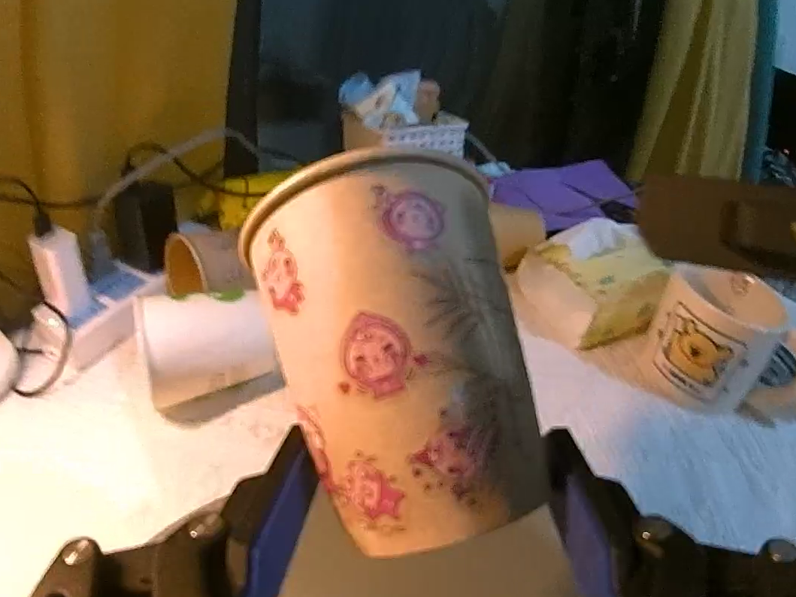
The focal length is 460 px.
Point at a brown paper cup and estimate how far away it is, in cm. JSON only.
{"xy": [373, 262], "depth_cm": 9.2}
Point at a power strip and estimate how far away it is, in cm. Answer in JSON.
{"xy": [101, 326], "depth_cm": 27.3}
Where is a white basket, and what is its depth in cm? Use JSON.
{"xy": [448, 136], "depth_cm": 41.9}
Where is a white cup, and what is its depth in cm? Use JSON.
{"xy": [201, 343], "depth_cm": 23.2}
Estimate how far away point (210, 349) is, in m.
0.235
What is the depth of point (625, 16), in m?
0.789
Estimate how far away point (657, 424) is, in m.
0.278
